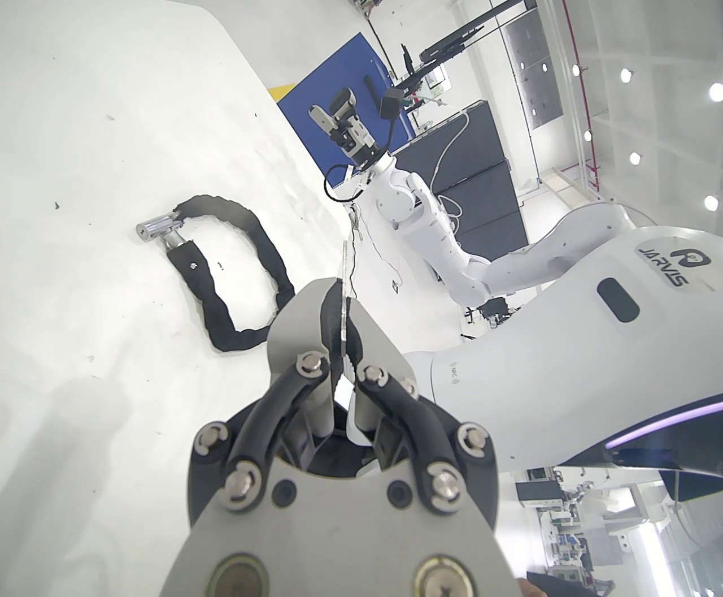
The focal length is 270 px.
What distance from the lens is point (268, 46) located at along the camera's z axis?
213.7 cm

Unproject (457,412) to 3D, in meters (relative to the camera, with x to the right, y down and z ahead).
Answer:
(0.165, 0.162, 0.396)

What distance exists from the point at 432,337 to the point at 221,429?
3.70 meters

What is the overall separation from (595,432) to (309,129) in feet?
4.15

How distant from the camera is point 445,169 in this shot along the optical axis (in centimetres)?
389.5

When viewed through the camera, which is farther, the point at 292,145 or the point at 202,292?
the point at 292,145

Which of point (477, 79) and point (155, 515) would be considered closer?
point (155, 515)

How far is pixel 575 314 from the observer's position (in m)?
0.34

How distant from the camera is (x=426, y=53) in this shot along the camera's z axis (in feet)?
6.40

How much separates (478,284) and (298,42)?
11.817ft

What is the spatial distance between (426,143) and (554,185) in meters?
3.52

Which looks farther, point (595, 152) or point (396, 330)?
point (595, 152)

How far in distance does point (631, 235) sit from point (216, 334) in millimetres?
541

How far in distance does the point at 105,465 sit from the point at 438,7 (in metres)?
6.77

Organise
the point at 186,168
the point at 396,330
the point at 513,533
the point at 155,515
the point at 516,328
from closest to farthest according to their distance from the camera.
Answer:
1. the point at 155,515
2. the point at 186,168
3. the point at 516,328
4. the point at 396,330
5. the point at 513,533

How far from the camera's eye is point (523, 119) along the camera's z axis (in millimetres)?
4780

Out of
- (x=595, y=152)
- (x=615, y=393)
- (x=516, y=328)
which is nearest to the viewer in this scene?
(x=615, y=393)

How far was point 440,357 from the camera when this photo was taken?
1.553 feet

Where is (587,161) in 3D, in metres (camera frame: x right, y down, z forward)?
(4.554, -2.661, 4.780)

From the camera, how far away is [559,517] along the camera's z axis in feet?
13.77

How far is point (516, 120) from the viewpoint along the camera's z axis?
482.1cm

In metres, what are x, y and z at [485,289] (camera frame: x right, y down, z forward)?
(0.322, -0.030, 0.618)

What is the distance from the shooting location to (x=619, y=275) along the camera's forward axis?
0.31m
